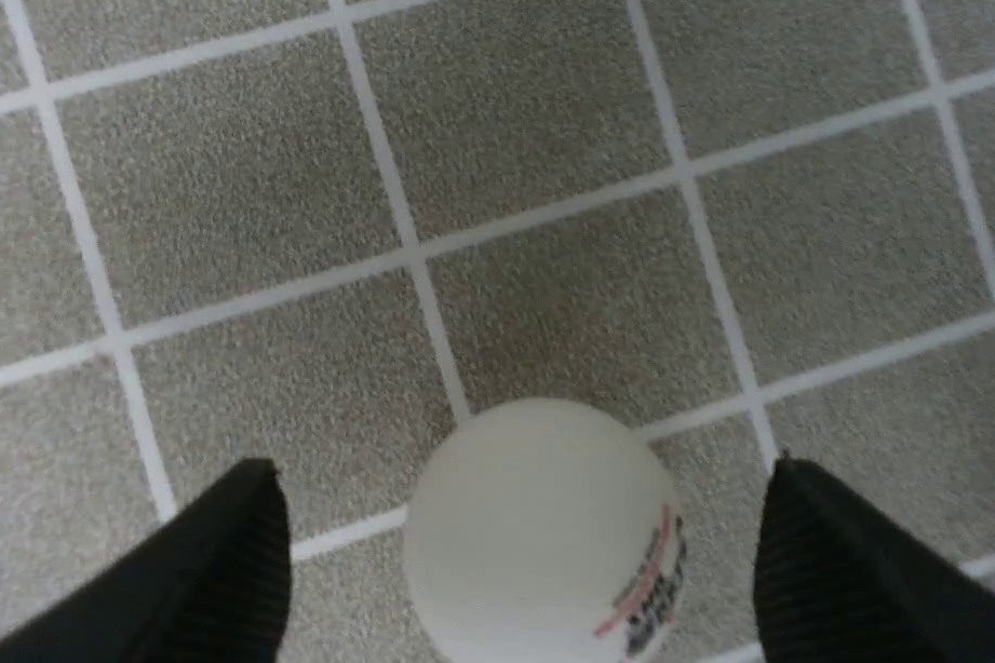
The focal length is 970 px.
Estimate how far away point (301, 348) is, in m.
0.154
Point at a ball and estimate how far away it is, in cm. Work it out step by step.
Location: (542, 551)
Opposite edges: (405, 530), (682, 530)
Span in pixels = 682 - 405 = 277 px
Actual span: about 3.7 cm
Distance from the camera = focal length * actual span / span in pixels = 970 * 3.7 / 277 = 13.0 cm
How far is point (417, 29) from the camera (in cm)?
15.8
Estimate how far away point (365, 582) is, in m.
0.154
